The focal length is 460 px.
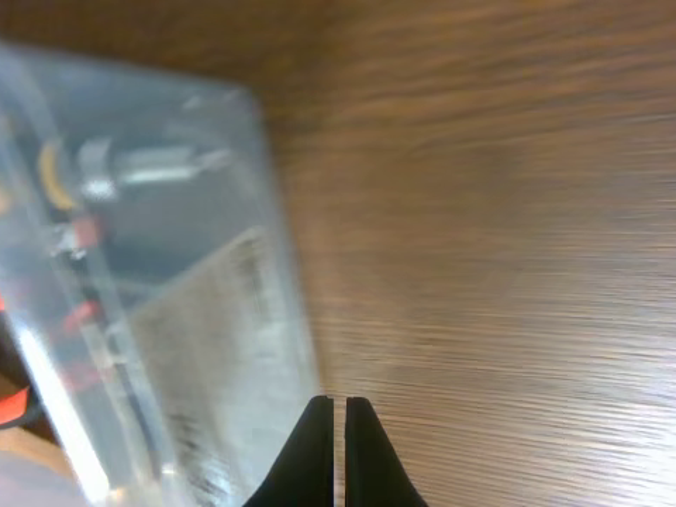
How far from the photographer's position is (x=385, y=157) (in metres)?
0.139

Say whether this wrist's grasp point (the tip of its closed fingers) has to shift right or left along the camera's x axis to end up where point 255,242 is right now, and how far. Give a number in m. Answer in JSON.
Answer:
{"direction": "left", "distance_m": 0.028}

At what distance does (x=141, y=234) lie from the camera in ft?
0.530

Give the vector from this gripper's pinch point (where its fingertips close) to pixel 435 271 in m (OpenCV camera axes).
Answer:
(0.031, -0.029, 0.051)

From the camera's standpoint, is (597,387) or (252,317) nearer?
(597,387)

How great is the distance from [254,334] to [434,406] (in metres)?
0.071

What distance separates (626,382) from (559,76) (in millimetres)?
93

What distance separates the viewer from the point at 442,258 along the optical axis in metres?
0.144

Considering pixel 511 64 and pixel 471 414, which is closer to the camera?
pixel 511 64

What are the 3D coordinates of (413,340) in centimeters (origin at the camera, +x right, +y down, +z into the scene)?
(2.6, 3.0, 15.7)

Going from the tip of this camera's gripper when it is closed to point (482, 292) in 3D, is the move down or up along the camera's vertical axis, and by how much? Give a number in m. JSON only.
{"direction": "up", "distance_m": 0.022}

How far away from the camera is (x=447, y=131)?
0.431ft

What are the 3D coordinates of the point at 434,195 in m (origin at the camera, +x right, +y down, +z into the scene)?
(0.029, -0.018, 0.138)

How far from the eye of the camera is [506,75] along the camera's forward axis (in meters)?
0.122

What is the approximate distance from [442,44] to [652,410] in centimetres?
12.7

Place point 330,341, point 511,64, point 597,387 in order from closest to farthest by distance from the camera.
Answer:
point 511,64 → point 597,387 → point 330,341

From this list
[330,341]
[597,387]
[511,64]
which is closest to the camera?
[511,64]

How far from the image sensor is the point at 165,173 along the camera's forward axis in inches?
6.05

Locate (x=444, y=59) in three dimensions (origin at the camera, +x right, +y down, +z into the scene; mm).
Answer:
(29, -53, 125)

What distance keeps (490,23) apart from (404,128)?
35 millimetres

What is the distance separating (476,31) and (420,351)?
0.100 metres

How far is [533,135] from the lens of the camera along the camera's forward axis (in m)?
0.125

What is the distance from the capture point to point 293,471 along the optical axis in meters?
0.063

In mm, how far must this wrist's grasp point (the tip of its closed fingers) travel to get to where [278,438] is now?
103

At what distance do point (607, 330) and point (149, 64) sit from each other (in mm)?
169

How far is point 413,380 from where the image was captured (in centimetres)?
16.2

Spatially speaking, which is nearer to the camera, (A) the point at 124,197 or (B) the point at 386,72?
(B) the point at 386,72
